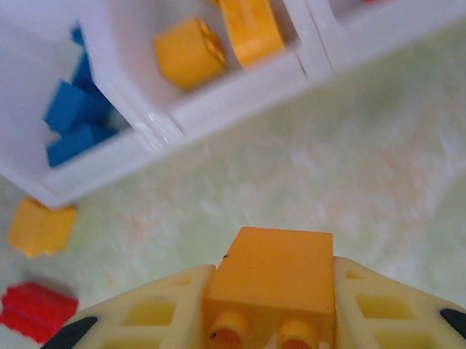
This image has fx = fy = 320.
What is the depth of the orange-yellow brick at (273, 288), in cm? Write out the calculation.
Real size ≈ 3.0 cm
Endpoints: (205, 288), (333, 288)
Size in the image = 333 - 205 = 128 px
Depth = focal length * real size / size in the image = 320 * 3.0 / 128 = 7.5 cm
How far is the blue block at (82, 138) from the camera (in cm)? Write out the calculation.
Real size ≈ 5.2 cm
Endpoints: (48, 159), (102, 127)
Size in the image = sqrt((102 - 48)^2 + (159 - 127)^2) = 63 px
Depth = focal length * real size / size in the image = 320 * 5.2 / 63 = 26.4 cm
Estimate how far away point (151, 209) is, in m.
0.257
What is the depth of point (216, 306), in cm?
7.0
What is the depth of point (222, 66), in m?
0.243
